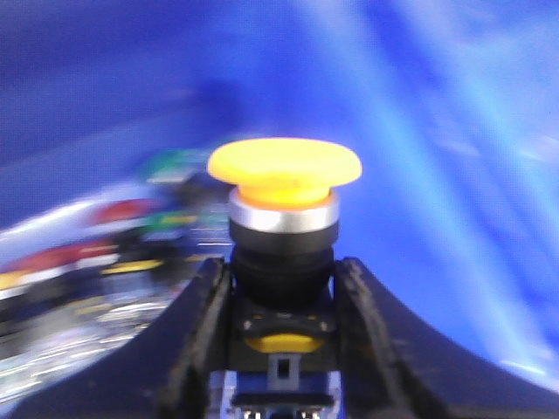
Q1. Along its longest axis, how long is the yellow button seen at (278, 172)? Give it in centimetres. Round it. Just the number.
A1. 4

